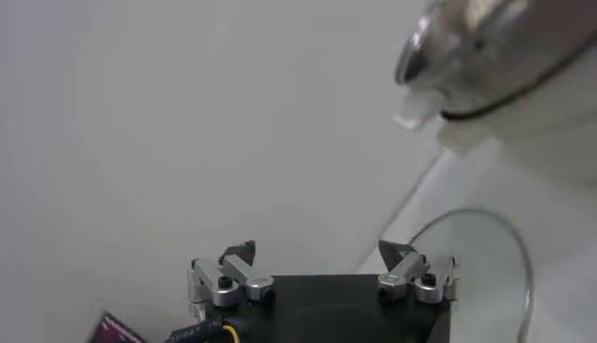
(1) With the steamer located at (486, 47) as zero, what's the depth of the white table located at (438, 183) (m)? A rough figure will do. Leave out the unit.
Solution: 0.36
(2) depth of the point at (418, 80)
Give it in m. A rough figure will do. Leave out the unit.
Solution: 0.30
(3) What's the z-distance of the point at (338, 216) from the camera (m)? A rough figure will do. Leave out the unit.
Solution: 0.70
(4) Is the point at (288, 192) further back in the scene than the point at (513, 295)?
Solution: Yes
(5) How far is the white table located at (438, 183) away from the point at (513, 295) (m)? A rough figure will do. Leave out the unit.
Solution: 0.29
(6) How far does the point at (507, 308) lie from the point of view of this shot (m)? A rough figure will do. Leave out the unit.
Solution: 0.33
